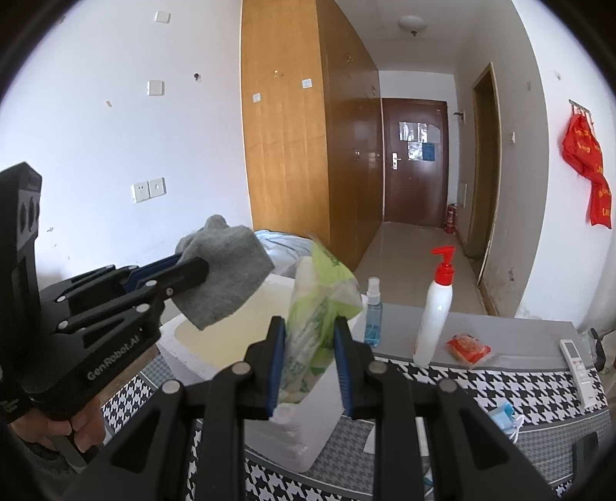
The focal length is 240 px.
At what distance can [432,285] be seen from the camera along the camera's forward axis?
0.300 metres

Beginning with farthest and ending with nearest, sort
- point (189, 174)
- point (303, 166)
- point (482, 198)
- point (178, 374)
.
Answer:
1. point (482, 198)
2. point (303, 166)
3. point (189, 174)
4. point (178, 374)

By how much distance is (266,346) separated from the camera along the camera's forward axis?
9.3cm

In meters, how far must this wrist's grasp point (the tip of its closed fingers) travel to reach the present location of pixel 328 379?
0.077

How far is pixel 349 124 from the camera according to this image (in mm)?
1579

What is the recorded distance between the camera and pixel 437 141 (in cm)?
282.3

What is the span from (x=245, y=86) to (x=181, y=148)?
0.677m

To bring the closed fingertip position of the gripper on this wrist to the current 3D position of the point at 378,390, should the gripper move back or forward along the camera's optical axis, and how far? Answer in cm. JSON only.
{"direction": "back", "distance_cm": 6.0}

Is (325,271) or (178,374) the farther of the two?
(178,374)

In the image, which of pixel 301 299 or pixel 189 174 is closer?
pixel 301 299

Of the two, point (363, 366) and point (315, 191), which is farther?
point (315, 191)

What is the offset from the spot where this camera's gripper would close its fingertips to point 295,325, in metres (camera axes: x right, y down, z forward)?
(-0.007, -0.006, -0.017)

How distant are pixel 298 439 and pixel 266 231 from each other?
1543mm

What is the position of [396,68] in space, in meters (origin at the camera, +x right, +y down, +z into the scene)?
(1.330, -2.940, 2.475)

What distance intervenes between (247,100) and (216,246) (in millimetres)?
1582

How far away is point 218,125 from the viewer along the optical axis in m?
1.180

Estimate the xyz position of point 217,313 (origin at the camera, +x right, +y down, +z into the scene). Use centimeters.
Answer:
(-6.3, 3.5, 15.2)

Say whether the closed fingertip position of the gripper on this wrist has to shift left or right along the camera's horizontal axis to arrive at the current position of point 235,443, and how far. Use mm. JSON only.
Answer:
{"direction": "left", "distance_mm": 21}

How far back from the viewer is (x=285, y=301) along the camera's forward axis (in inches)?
11.88

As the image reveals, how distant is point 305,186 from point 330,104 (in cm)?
54.8

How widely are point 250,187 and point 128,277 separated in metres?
1.550

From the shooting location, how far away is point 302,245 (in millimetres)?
1425

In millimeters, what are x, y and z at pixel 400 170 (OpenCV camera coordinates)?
(1422, -1429, 3269)

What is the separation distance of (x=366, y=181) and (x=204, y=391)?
8.115 feet

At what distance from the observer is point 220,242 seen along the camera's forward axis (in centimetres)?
15.6

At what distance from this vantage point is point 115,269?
0.134 metres

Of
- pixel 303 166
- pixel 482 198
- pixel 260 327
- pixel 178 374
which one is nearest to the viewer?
pixel 178 374
